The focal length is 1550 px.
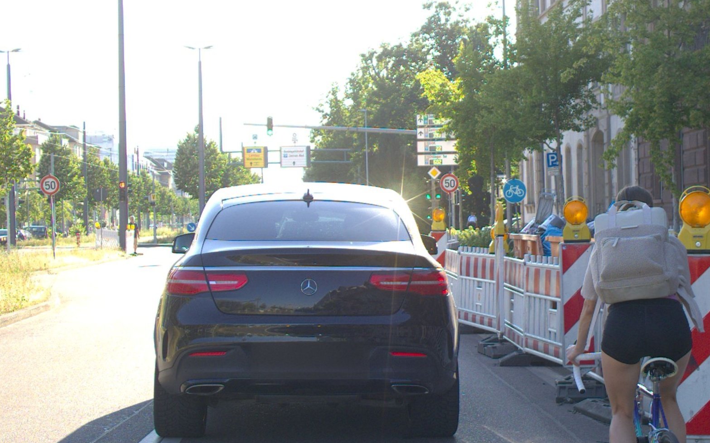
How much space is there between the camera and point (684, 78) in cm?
2386

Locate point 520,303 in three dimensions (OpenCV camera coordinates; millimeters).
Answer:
(1827, 899, 17128)

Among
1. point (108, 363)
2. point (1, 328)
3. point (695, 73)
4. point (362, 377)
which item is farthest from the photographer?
point (695, 73)

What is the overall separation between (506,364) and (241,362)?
7.05 m

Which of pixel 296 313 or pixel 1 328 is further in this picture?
pixel 1 328

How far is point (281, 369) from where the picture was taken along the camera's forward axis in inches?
367

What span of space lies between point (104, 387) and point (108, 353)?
321 cm

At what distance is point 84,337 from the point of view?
19.3 m

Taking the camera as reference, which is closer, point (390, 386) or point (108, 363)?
point (390, 386)

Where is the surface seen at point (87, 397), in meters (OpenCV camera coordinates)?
(-2.23, 1.46, 12.97)

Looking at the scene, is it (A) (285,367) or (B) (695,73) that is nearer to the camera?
(A) (285,367)

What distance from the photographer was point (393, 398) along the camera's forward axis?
9.45 meters

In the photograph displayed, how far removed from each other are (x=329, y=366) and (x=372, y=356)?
29 cm

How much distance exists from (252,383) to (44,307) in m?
14.4

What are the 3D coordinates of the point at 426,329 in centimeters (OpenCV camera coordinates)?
(43, 65, 936)

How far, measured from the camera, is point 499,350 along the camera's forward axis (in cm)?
1665

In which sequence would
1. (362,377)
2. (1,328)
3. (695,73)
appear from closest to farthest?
(362,377) < (1,328) < (695,73)

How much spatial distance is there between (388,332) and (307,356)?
1.68 ft

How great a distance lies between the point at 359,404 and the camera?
9.53 m

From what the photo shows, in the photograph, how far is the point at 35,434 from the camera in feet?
35.0

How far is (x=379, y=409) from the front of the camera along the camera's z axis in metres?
10.2

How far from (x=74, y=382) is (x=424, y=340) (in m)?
5.73

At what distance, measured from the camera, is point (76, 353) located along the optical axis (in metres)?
17.1
